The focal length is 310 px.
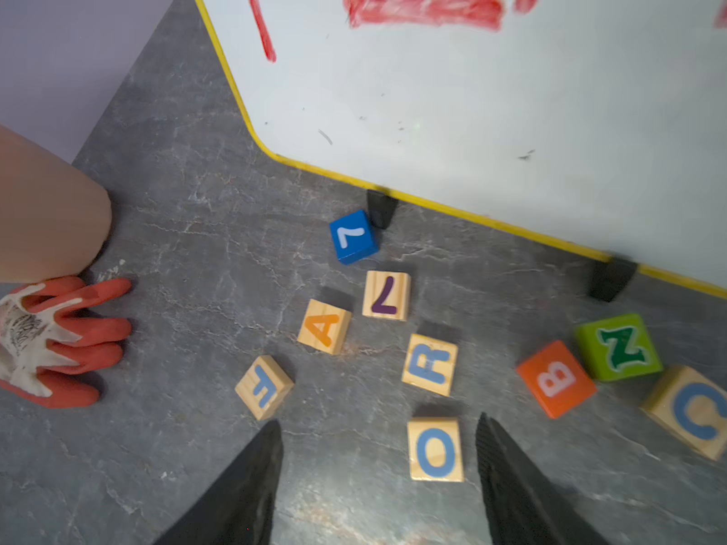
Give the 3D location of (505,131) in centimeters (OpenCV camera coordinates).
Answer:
(7.1, -6.6, 14.7)

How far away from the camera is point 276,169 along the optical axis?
28.1cm

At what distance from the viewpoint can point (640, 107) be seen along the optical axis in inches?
4.50

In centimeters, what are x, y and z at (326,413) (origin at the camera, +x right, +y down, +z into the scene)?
(-2.5, 9.2, 21.8)

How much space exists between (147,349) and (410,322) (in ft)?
0.771

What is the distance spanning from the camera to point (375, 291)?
21.2cm

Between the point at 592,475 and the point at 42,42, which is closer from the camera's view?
the point at 592,475

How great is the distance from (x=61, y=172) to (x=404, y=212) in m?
0.299

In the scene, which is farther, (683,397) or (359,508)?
(359,508)

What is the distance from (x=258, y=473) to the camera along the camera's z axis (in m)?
0.083

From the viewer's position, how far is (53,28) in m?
0.352

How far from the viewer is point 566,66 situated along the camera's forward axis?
0.116 m

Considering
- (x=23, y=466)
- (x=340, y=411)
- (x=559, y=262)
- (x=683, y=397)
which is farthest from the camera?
(x=23, y=466)

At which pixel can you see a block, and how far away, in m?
[324, 327], 0.216 m

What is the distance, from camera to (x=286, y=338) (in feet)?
0.789

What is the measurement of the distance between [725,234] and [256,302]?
0.923 ft

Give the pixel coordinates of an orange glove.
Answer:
(34,339)

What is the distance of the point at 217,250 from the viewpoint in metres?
0.281

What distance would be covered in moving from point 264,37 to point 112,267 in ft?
0.889
